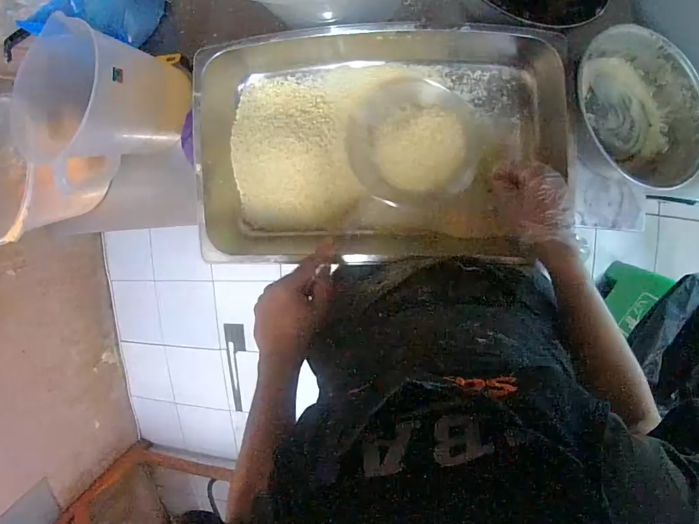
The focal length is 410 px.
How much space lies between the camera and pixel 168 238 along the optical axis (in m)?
1.642

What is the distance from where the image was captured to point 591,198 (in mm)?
572

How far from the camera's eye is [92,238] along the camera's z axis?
65.76 inches

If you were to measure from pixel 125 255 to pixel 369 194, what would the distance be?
1521 millimetres

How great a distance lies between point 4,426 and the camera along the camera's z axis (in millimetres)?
1035

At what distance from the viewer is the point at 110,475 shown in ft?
5.238

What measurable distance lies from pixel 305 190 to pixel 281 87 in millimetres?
176

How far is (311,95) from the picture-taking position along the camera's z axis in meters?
0.606

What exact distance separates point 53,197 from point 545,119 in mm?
881

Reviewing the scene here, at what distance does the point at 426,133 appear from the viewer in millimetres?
532

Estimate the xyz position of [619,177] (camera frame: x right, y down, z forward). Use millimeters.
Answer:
(431, -146, 550)

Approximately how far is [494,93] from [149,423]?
7.121 feet

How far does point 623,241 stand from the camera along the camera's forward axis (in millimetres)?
1371

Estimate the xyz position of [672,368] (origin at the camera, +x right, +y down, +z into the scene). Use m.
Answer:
(0.856, 0.259, 0.813)

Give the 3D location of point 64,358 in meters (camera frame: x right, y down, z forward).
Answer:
(-1.243, 0.388, 1.439)

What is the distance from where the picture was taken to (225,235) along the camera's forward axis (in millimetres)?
602

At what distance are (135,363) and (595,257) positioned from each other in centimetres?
214.8

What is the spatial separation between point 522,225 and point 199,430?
187.3 cm
